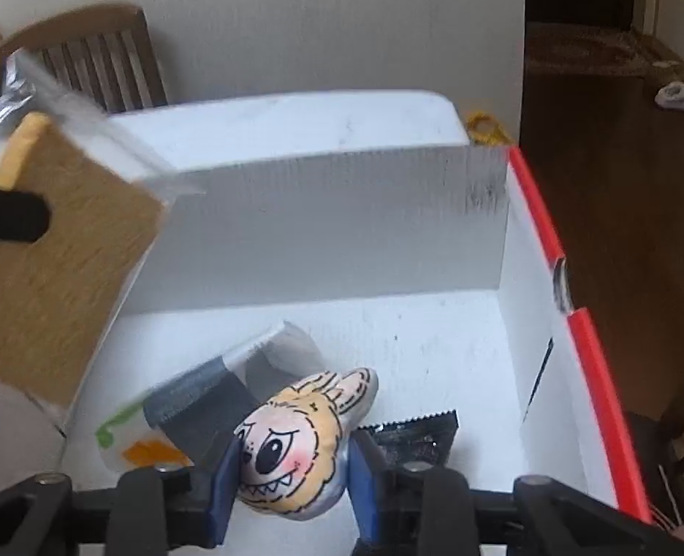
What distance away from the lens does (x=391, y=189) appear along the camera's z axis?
0.30m

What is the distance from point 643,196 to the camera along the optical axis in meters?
1.57

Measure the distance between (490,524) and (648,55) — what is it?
2925 millimetres

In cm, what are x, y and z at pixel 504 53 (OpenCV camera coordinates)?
(40.3, -55.0, 121.4)

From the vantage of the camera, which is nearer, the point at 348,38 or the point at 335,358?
the point at 335,358

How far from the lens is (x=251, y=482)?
0.13m

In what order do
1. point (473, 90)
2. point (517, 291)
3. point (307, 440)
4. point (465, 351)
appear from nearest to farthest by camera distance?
point (307, 440)
point (517, 291)
point (465, 351)
point (473, 90)

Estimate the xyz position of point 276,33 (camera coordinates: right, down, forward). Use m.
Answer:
(-0.143, -0.577, 1.182)

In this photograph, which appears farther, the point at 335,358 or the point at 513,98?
the point at 513,98

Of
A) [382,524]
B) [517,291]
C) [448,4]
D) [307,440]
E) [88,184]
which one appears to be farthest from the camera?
[448,4]

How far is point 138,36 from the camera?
1064mm

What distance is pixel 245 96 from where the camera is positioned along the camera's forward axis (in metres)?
1.29

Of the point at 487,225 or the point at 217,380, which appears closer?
the point at 217,380

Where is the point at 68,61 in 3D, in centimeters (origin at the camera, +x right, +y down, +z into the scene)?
(-66.3, -55.2, 115.4)

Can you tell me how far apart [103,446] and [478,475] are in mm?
187

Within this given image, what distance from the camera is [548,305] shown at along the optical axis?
223mm

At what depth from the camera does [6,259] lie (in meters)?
0.17

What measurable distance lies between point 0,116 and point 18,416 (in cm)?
16.4

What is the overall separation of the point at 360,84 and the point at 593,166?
91.8 cm

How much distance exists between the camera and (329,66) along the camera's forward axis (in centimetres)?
124.7

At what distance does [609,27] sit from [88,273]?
317.0 cm

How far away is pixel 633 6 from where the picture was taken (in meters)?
2.43

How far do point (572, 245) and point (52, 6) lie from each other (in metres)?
1.50
